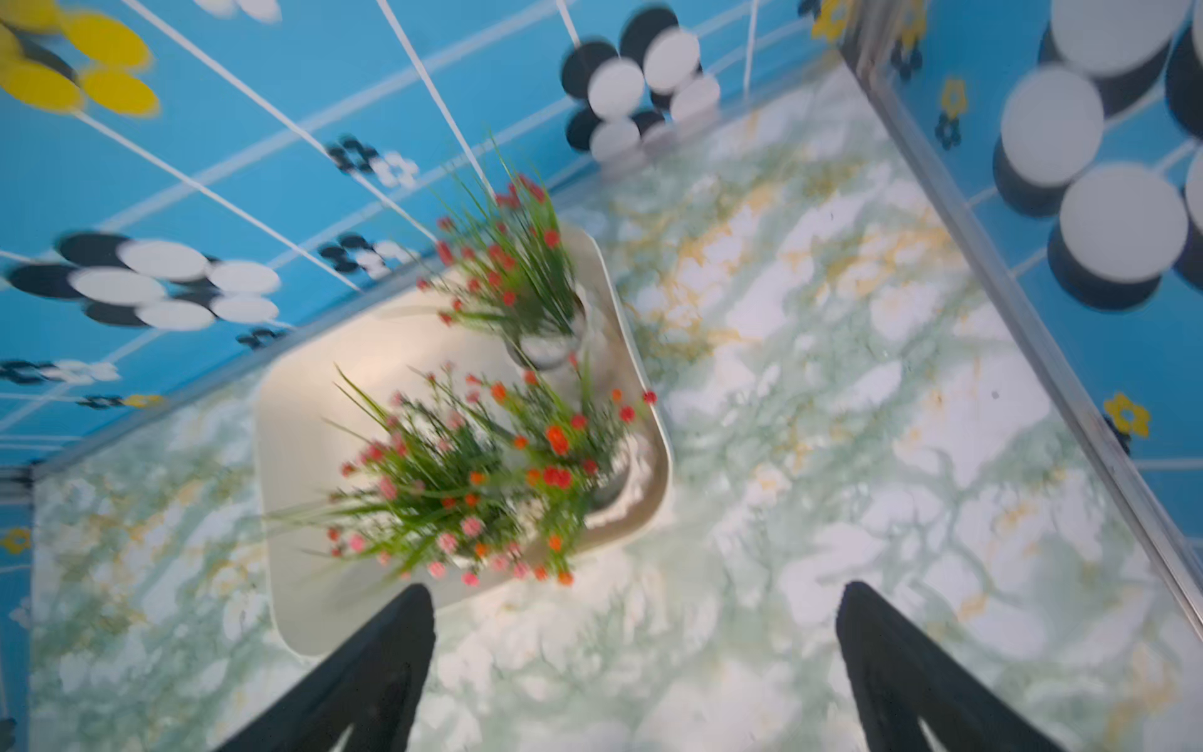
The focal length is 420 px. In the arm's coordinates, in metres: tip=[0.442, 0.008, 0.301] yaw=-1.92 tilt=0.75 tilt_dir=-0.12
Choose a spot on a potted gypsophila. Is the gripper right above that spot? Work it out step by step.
Potted gypsophila: pixel (520, 296)
Where the gripper would land: (689, 522)
Offset right in the image: about -0.113 m
Offset up in the image: about 0.155 m
Image right, in the arm's axes = (cos(yaw), sin(yaw)) = (cos(-1.92), sin(-1.92)) = (-0.342, -0.940)
Image up, in the arm's axes = (-sin(yaw), cos(yaw)) = (0.940, -0.342)
Move = offset right * image right + offset up * image up = -0.113 * (-0.342, -0.940) + 0.155 * (0.940, -0.342) = (0.184, 0.053) m
Target = tip + move = (0.442, 0.008) + (0.184, 0.053) = (0.626, 0.061) m
Distance to move = sqrt(0.184^2 + 0.053^2) = 0.191 m
Lined up (within 0.02 m)? 0.191 >= 0.02, so no
